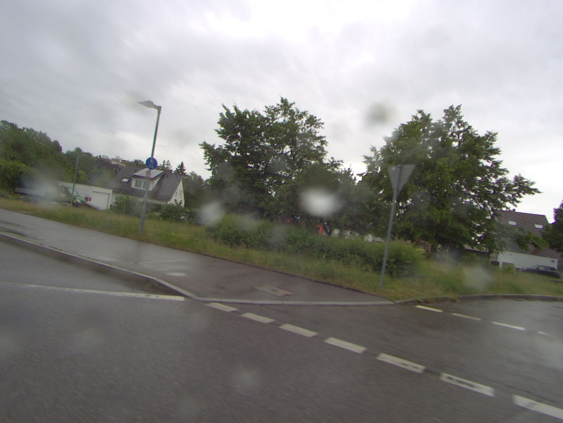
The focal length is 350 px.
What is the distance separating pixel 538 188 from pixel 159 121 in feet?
60.9

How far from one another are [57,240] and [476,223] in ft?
66.9

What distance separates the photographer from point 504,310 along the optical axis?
305 inches

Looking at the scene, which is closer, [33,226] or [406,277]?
[406,277]

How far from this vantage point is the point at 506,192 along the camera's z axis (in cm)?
1951

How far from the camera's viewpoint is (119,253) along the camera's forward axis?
7897 mm

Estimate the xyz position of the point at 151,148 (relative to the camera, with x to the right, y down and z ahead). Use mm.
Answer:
(-4449, -2053, 12038)

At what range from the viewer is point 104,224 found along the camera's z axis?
1330 cm

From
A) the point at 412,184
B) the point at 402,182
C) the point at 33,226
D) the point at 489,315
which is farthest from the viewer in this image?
the point at 412,184

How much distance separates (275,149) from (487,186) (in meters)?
12.6

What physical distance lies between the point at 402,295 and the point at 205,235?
259 inches

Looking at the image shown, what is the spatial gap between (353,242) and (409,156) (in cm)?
1112

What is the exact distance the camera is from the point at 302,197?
1240 centimetres

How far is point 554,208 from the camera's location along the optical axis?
3179cm

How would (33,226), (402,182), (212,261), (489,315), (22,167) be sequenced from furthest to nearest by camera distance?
(22,167) > (33,226) > (212,261) > (402,182) > (489,315)

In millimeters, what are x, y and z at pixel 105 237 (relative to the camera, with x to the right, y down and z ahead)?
(-5310, 756, 10617)

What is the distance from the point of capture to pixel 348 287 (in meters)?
7.98

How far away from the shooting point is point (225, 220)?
1297 centimetres

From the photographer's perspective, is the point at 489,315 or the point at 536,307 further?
the point at 536,307

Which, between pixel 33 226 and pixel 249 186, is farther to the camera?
pixel 249 186

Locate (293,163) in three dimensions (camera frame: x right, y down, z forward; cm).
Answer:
(67, -254, 1925)

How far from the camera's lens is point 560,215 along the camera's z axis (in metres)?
31.3

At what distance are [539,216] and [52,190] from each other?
70.2 meters
